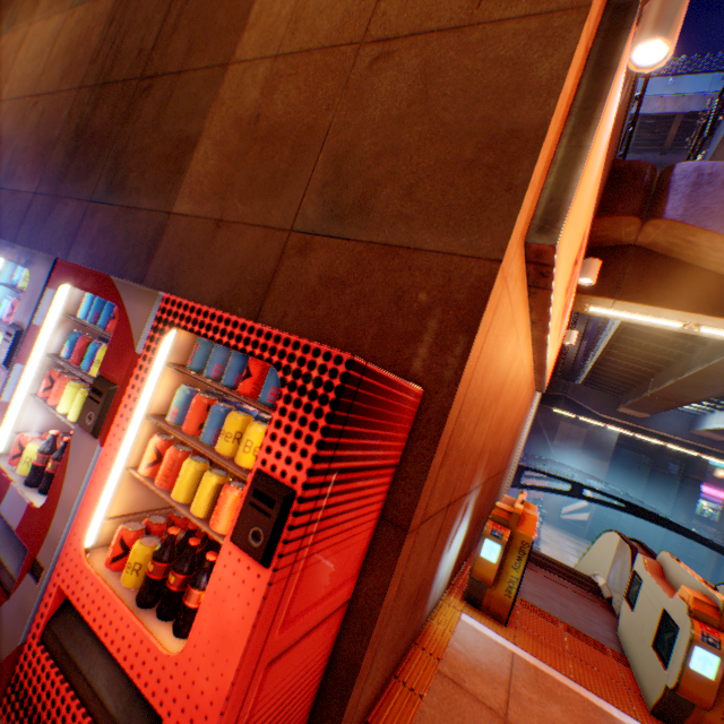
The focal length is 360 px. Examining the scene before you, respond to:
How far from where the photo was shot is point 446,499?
2535mm

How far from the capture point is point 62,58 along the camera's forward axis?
535cm

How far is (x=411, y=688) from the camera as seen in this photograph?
2.60 m

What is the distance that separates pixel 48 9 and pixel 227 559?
9.54m

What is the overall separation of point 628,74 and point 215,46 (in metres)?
5.91

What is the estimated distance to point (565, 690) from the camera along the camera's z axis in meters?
3.21

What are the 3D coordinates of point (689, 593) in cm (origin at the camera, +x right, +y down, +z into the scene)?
(302, 213, 334)

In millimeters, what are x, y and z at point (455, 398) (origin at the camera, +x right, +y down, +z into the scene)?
(492, 194, 1907)

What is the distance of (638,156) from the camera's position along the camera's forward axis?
26.1 meters

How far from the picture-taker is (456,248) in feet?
6.72

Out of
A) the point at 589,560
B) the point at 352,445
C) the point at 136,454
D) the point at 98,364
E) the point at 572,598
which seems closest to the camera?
the point at 352,445

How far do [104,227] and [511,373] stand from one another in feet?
14.8

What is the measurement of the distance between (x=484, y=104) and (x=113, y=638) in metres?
3.22

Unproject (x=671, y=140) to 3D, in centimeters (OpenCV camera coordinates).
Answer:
(2077, -1484, 2430)

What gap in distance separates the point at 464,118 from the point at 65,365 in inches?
112

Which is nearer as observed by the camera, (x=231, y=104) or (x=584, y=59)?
(x=584, y=59)

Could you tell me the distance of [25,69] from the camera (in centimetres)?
598

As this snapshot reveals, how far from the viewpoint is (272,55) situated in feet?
10.4

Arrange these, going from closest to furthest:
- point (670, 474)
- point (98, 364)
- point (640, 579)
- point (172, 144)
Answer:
point (98, 364) < point (172, 144) < point (640, 579) < point (670, 474)

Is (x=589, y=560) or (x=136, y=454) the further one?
(x=589, y=560)

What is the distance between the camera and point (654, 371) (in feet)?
75.6

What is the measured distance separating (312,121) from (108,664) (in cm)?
340
